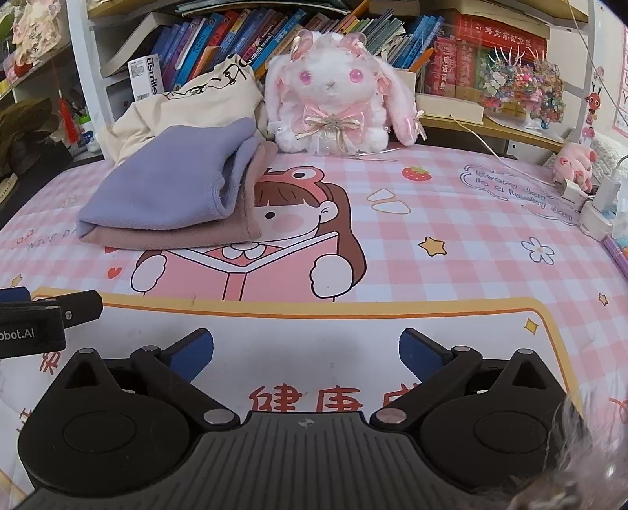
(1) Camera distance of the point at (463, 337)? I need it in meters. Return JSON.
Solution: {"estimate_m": 0.173}
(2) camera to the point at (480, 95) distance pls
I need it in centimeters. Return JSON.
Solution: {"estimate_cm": 38.9}
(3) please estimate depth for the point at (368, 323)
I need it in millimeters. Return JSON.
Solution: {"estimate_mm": 189}
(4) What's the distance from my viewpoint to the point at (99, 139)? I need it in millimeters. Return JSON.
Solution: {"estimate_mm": 412}
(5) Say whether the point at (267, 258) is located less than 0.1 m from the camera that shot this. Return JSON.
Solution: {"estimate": false}
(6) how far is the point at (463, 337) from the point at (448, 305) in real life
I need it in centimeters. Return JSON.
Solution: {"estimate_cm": 2.8}
